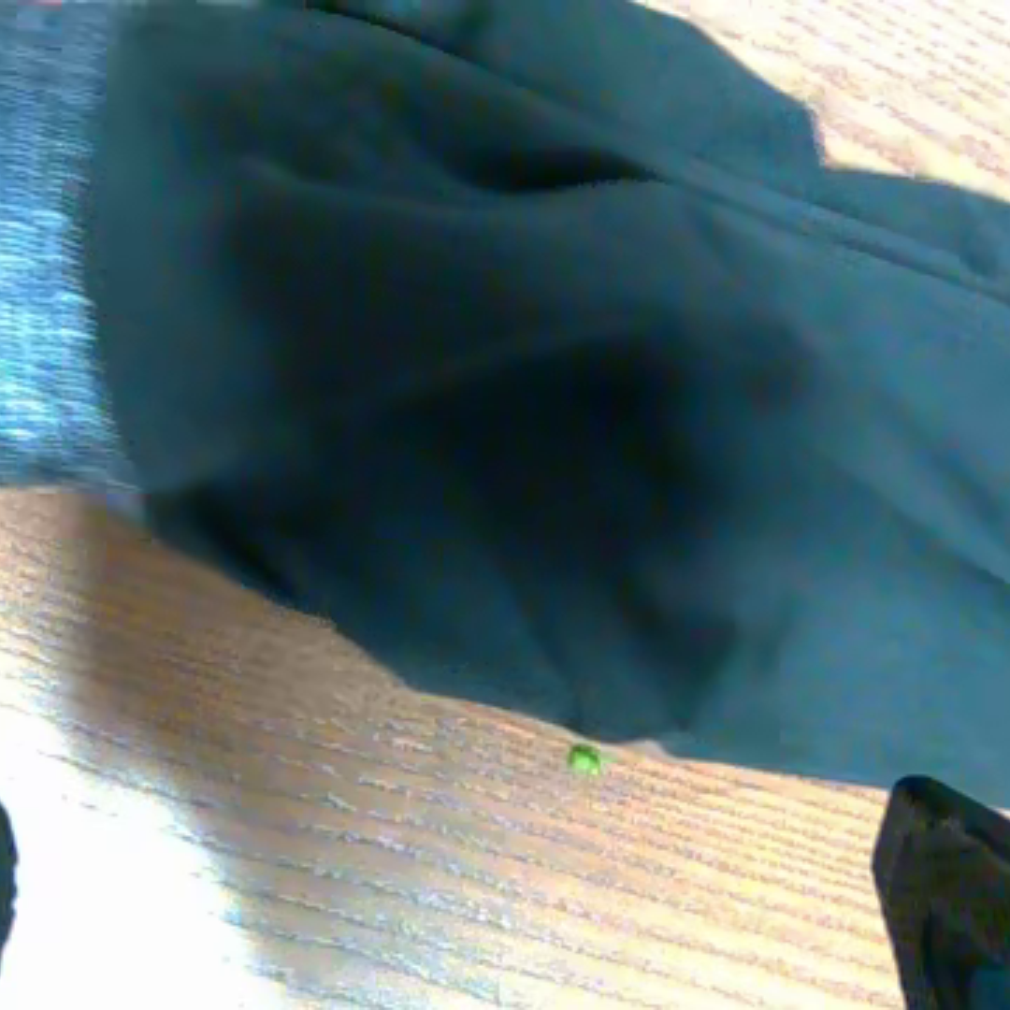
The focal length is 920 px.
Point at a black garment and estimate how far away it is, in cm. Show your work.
Location: (778, 461)
Endpoints: (662, 740), (766, 89)
Size in the image = sqrt((766 - 662)^2 + (740 - 89)^2) = 659 px
Physical size: about 16.6 cm
Distance from the camera = focal length * physical size / size in the image = 920 * 16.6 / 659 = 23.2 cm
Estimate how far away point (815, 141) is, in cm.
23.5
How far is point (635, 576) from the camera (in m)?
0.20
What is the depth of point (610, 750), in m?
0.20
